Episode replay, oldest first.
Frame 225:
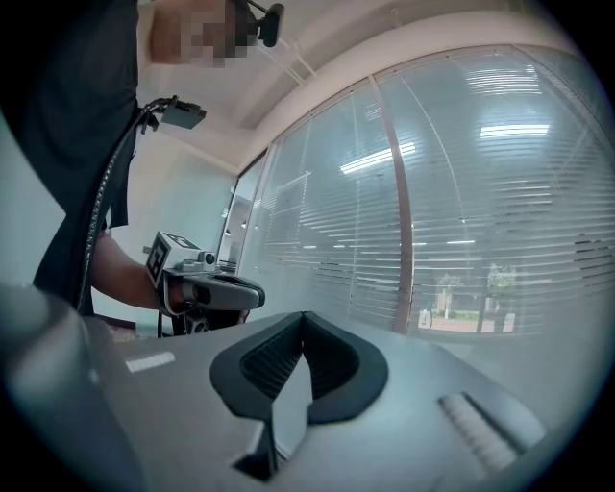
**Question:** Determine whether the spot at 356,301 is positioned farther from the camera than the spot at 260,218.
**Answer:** no

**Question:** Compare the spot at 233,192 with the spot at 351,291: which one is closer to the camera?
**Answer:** the spot at 351,291

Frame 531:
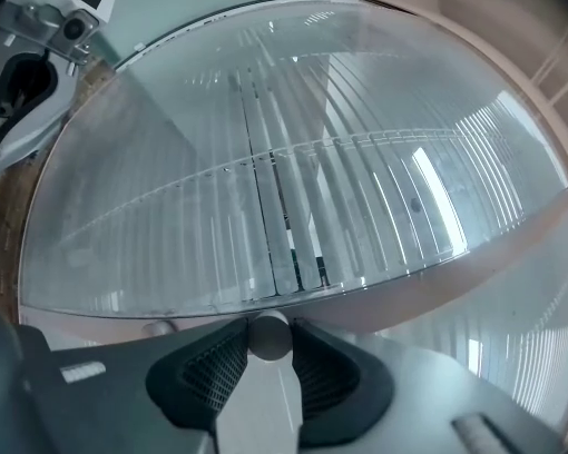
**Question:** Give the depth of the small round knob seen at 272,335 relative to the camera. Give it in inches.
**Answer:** 3.7 in

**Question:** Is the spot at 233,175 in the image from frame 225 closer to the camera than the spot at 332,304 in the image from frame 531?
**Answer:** no

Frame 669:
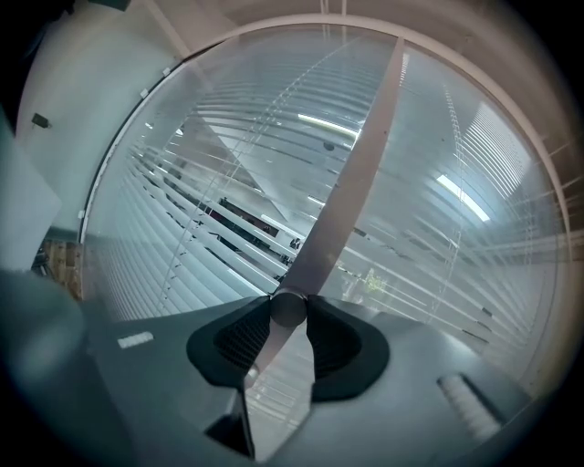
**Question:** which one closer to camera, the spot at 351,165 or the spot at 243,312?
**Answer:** the spot at 243,312

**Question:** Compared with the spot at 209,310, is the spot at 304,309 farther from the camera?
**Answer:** yes

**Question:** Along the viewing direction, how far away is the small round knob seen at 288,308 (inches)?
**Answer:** 3.8 in

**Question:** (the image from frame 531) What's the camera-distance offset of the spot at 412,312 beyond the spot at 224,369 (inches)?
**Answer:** 1.4 in

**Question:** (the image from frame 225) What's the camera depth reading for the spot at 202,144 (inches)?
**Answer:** 63.1 in

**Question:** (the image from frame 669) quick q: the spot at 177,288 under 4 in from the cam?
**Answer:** no

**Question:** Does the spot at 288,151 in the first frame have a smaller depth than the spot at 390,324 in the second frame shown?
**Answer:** no

